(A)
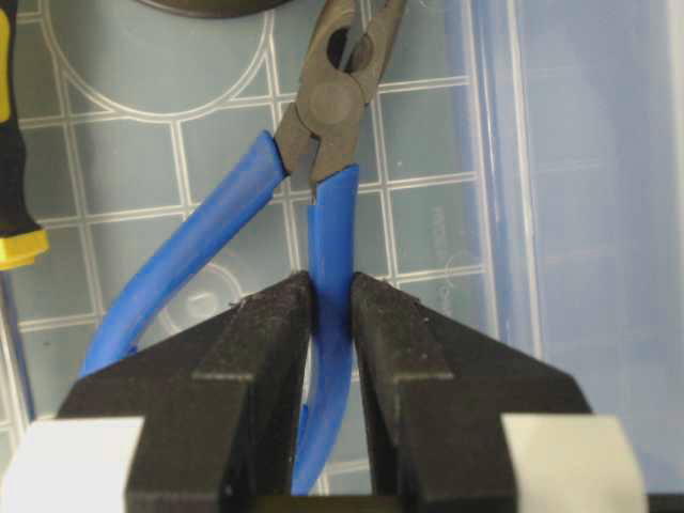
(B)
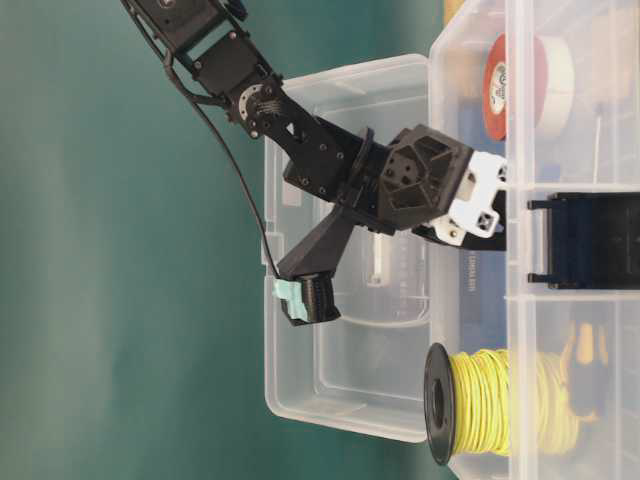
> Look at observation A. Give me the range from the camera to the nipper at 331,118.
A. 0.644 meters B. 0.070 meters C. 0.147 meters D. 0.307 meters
C.
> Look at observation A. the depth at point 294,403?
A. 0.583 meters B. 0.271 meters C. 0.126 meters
C.
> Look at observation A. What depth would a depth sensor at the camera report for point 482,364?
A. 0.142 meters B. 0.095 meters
B.
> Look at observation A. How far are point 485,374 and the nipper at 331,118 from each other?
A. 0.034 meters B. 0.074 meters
B.
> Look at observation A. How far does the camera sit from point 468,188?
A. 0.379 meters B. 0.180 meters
B.
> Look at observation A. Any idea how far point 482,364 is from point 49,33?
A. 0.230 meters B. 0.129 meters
B.
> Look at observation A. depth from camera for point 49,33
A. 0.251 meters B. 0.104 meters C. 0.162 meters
C.
